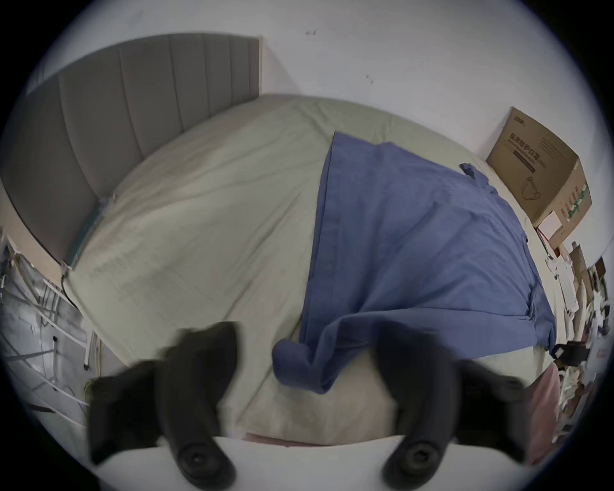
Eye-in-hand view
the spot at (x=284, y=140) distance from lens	0.33m
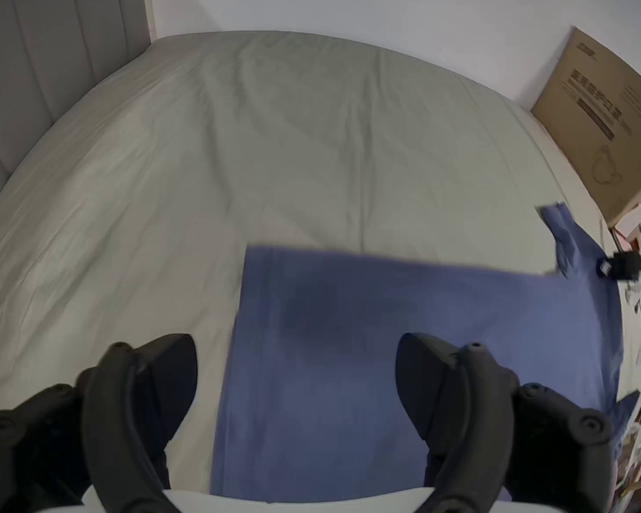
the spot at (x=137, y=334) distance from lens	0.15m
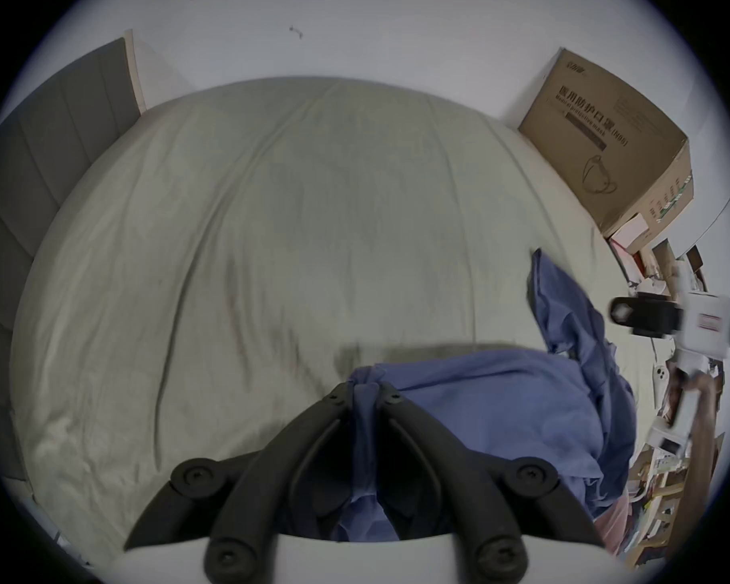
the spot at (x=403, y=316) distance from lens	0.19m
